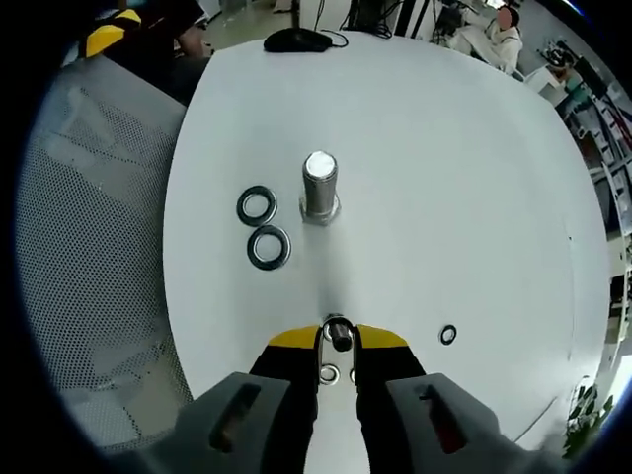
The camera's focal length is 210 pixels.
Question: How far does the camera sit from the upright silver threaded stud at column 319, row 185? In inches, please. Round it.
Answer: 4 in

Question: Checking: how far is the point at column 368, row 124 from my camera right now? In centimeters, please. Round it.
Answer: 20 cm

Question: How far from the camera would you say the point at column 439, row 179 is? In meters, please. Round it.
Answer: 0.18 m

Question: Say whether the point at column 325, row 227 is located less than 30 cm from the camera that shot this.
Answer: Yes

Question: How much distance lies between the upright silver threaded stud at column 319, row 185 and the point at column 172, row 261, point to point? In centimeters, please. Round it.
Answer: 16 cm

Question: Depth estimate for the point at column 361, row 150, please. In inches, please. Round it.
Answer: 7 in

